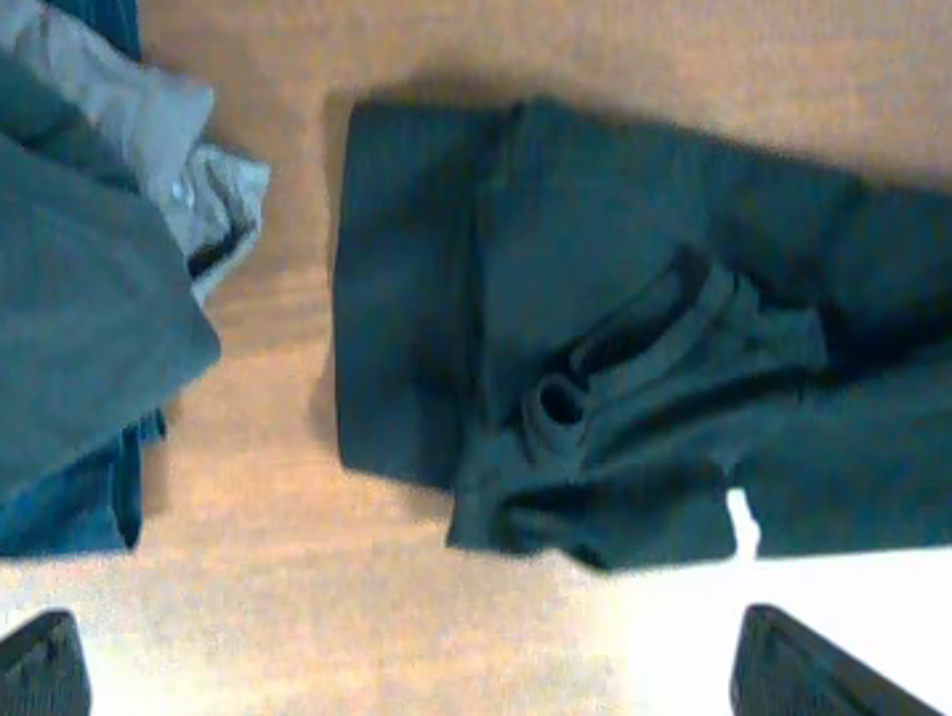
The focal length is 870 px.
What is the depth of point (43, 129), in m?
0.343
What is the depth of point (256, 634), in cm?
41.6
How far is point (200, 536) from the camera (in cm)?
41.2
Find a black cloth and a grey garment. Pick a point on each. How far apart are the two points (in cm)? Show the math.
Black cloth: pixel (666, 320), depth ≈ 37.3 cm
Grey garment: pixel (144, 107), depth ≈ 36.5 cm
Gap in the image plane ≈ 24.0 cm
Depth gap = 37.3 − 36.5 = 0.8 cm
Total distance = √(gap in the image plane² + depth gap²) = √(24.0² + 0.8²) = 24.0 cm
